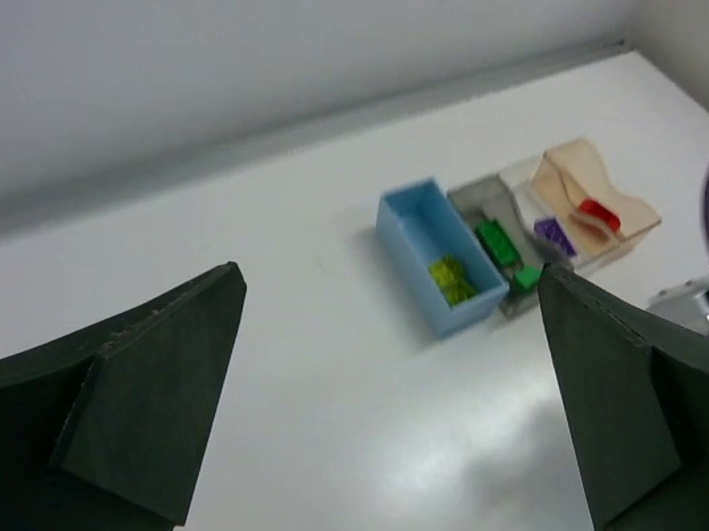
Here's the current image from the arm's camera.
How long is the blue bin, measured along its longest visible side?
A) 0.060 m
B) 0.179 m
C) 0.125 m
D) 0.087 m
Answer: B) 0.179 m
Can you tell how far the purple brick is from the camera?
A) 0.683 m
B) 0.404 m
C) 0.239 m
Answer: A) 0.683 m
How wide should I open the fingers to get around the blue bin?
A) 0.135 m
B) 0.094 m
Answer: B) 0.094 m
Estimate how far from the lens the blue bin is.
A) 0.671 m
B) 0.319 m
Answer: A) 0.671 m
